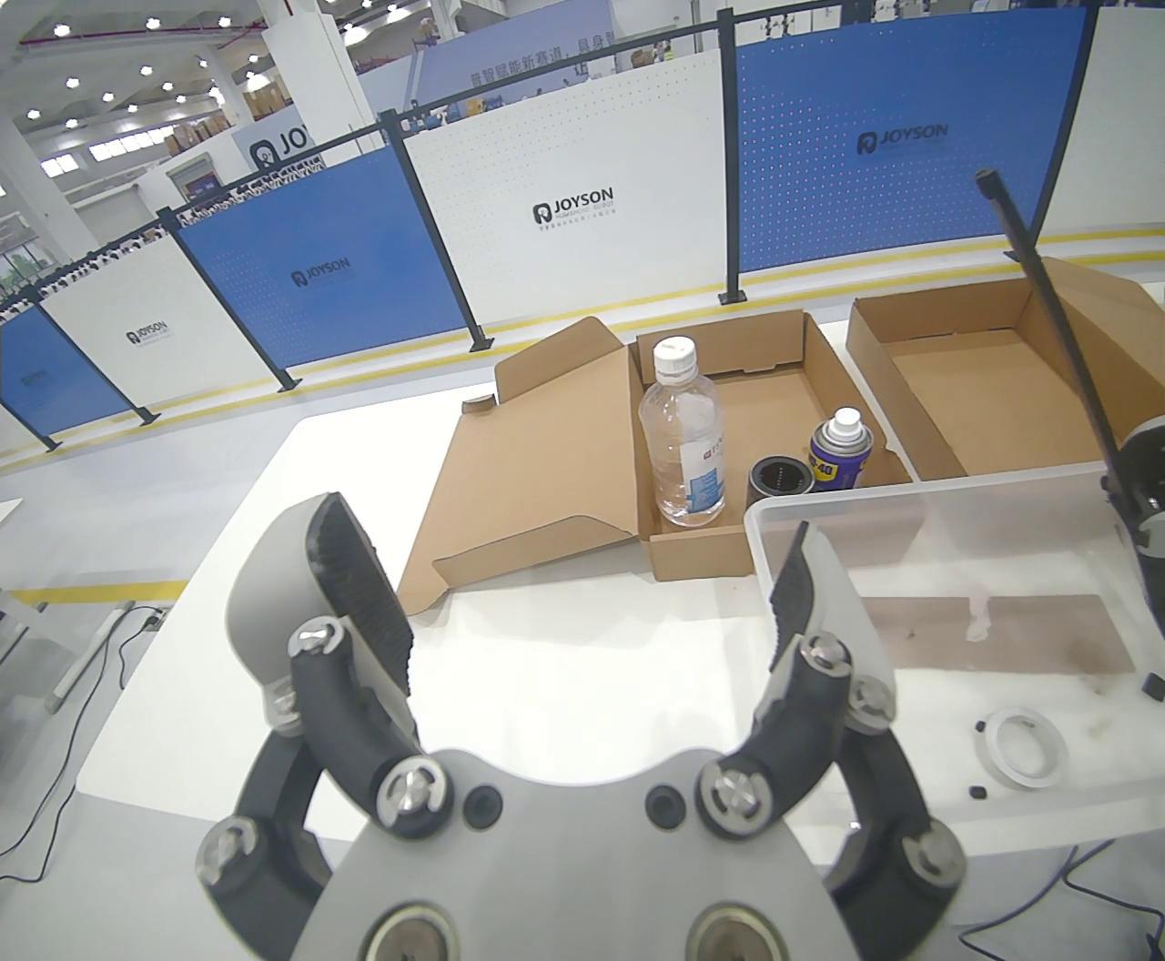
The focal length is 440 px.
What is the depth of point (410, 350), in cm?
282.3
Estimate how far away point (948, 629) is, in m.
0.31
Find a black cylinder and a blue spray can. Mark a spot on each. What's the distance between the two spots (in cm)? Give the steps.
Black cylinder: at (778, 481), depth ≈ 36.7 cm
Blue spray can: at (840, 450), depth ≈ 33.1 cm
Difference across the image ≈ 3.9 cm
Depth difference = 36.7 - 33.1 = 3.6 cm
Straight-line distance = sqrt(difference across the image^2 + depth difference^2) = sqrt(3.9^2 + 3.6^2) = 5.3 cm
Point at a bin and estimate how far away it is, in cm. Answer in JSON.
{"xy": [774, 519], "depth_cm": 30.9}
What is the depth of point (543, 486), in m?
0.46
